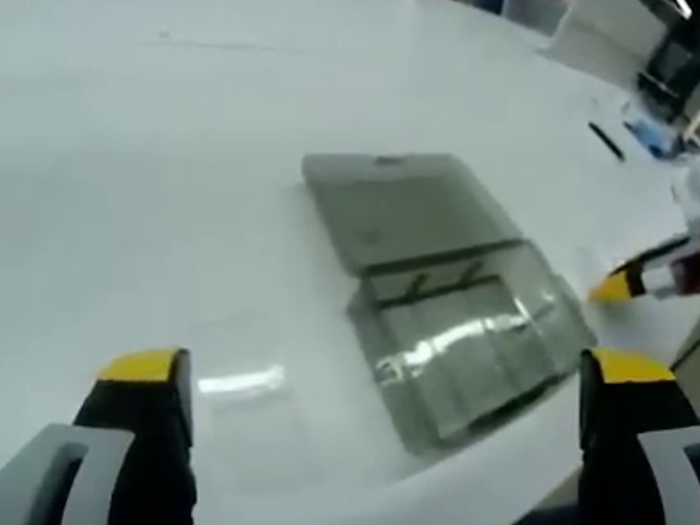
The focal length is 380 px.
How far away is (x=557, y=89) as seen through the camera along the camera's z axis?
74.4 cm

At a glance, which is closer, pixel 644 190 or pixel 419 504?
pixel 419 504

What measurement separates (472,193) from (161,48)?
0.42 metres

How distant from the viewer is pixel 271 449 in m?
0.20

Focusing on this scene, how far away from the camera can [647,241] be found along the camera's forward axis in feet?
1.49

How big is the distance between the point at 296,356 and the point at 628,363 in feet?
0.62

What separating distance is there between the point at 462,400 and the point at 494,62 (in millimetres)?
735

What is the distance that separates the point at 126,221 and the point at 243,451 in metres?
0.18

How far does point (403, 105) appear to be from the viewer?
45.1cm

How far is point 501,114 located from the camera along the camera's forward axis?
532mm

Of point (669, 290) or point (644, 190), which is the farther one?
point (644, 190)

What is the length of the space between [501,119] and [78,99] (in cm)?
58.0

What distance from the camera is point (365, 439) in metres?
0.21

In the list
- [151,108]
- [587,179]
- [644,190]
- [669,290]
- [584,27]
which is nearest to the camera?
[669,290]

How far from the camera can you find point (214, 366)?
0.704 feet

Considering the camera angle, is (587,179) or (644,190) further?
(644,190)

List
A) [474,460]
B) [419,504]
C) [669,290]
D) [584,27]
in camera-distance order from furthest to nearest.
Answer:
[584,27]
[669,290]
[474,460]
[419,504]

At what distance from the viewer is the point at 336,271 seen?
28.1 cm

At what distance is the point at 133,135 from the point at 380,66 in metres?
0.37

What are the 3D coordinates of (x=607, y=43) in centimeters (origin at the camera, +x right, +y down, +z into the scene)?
(95.1, -77.0, 96.9)

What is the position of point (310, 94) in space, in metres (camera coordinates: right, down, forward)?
(-0.049, -0.193, 0.406)

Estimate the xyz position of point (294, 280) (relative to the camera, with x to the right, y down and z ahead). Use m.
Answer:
(-0.039, 0.013, 0.266)

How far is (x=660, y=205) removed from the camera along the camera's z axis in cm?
55.3
